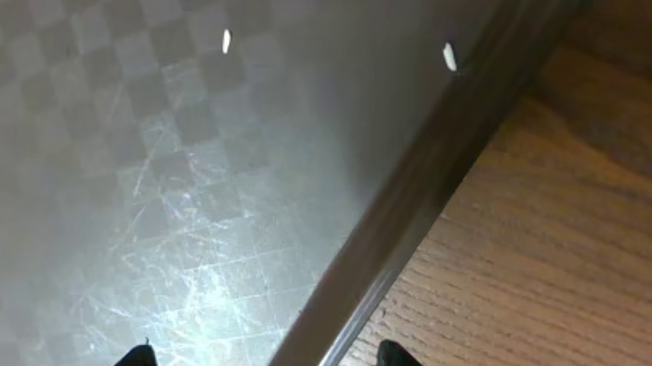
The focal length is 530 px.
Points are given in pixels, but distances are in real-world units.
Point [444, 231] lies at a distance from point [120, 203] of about 10.1 cm.
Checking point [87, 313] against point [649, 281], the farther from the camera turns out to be point [87, 313].
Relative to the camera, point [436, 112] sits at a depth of 14.5 cm.
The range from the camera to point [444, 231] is 15.2 cm.
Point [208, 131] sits 15.5 cm from the camera.
